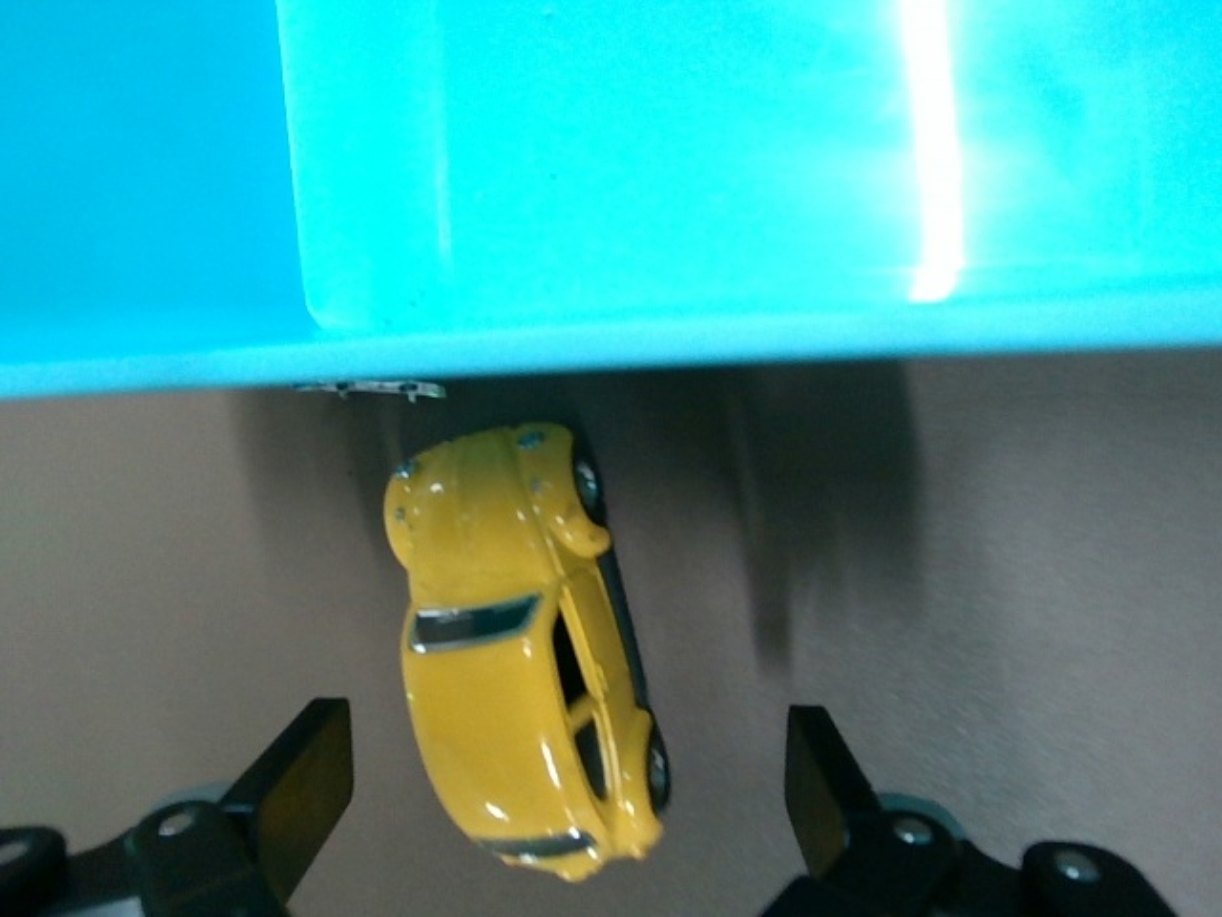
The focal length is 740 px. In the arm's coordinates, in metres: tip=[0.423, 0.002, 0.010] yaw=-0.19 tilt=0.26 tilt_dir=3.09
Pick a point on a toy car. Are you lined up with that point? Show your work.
Toy car: pixel (520, 652)
Going straight down, the gripper lands at: (570, 746)
Offset right in the picture ≈ -0.006 m
Offset up in the picture ≈ 0.026 m
Picture right, in the arm's axes = (cos(yaw), sin(yaw)) = (cos(-0.19), sin(-0.19)) = (0.982, -0.189)
Picture up, in the arm's axes = (-sin(yaw), cos(yaw)) = (0.189, 0.982)
Move = offset right · picture right + offset up · picture up = -0.006 · (0.982, -0.189) + 0.026 · (0.189, 0.982) = (-0.001, 0.027) m
Target = tip + move = (0.423, 0.002) + (-0.001, 0.027) = (0.422, 0.029) m
Distance to move = √((-0.001)² + 0.027²) = 0.027 m
Lined up (within 0.02 m)? 0.027 ≥ 0.02, so no
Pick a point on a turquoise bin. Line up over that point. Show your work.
Turquoise bin: pixel (764, 172)
Going straight down, the gripper lands at: (570, 746)
Offset right in the picture ≈ 0.041 m
Offset up in the picture ≈ 0.123 m
Picture right, in the arm's axes = (cos(yaw), sin(yaw)) = (cos(-0.19), sin(-0.19)) = (0.982, -0.189)
Picture up, in the arm's axes = (-sin(yaw), cos(yaw)) = (0.189, 0.982)
Move = offset right · picture right + offset up · picture up = 0.041 · (0.982, -0.189) + 0.123 · (0.189, 0.982) = (0.064, 0.113) m
Target = tip + move = (0.423, 0.002) + (0.064, 0.113) = (0.487, 0.115) m
Distance to move = √(0.064² + 0.113²) = 0.130 m
Lined up before moving (within 0.02 m)? 0.130 ≥ 0.02, so no
